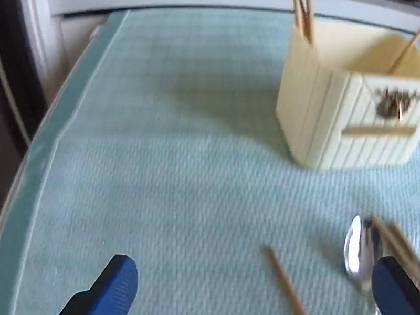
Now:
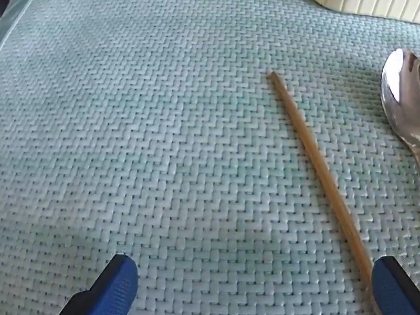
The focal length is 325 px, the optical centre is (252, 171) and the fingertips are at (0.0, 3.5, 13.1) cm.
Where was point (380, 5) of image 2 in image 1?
[348, 161]
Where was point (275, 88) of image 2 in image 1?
[270, 259]
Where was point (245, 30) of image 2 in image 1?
[244, 202]
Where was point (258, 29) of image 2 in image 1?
[253, 200]
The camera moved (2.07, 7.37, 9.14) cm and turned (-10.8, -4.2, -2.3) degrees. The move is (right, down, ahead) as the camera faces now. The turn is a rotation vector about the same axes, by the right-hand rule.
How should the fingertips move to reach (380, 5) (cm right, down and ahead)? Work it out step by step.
Match in image 1: (348, 161)
Lens distortion: too large to triangulate
Depth ≈ 24.0 cm
Right of the camera ≈ 11.1 cm
Down from the camera ≈ -14.4 cm
From the fingertips = (right, down, depth) − fingertips = (11.1, -14.4, 24.0) − (0.0, 3.5, 13.1) = (11.1, -17.9, 10.9) cm
Between the fingers? no
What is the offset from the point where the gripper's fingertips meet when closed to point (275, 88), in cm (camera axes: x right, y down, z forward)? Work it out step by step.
Match in image 1: (270, 259)
Lens distortion: small
Without the rotation = (270, 259) rotated by (10.8, 4.2, 2.3) degrees = (291, 197)
Shift in y = 197 − 88 = 109 px
Pixels from centre = 197 − 171 = 26 px
Depth = (focal length × move down − pixels from centre × move ahead) ÷ shift = (325 × 7.37 − 26 × 9.14) ÷ 109 = (2395.25 − 237.64) ÷ 109 = 2157.61 ÷ 109 = 19.8 cm
Right of the camera = (x − centre x) × depth ÷ focal length = (275 − 252) × 19.8 ÷ 325 = 1.4 cm
Down from the camera = (y − centre y) × depth ÷ focal length = (88 − 171) × 19.8 ÷ 325 = -5.1 cm
From the fingertips = (right, down, depth) − fingertips = (1.4, -5.1, 19.8) − (0.0, 3.5, 13.1) = (1.4, -8.6, 6.7) cm
Between the fingers? no
